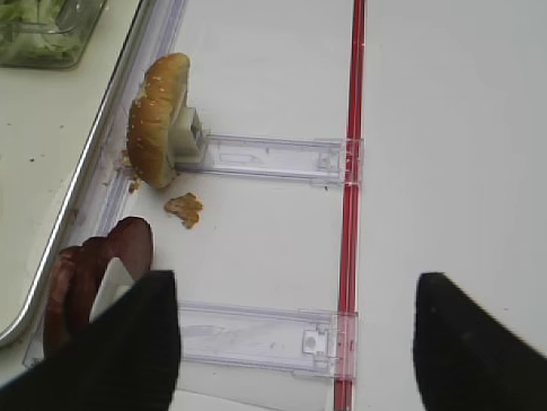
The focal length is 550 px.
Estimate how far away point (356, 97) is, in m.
0.43
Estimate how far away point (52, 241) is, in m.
0.35
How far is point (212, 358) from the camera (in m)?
0.32
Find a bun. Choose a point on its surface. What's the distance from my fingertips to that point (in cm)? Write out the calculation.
Where the fingertips would meet: pixel (296, 315), depth ~ 11.9 cm
Bun: pixel (157, 105), depth ~ 33.3 cm
Forward = object depth - fingertip depth = 33.3 - 11.9 = 21.4 cm
Right of the fingertips ~ -8.4 cm
Down from the fingertips ~ -6.7 cm
Total distance = sqrt(forward**2 + right**2 + down**2) = sqrt(21.4**2 + (-8.4)**2 + (-6.7)**2) = 23.9 cm
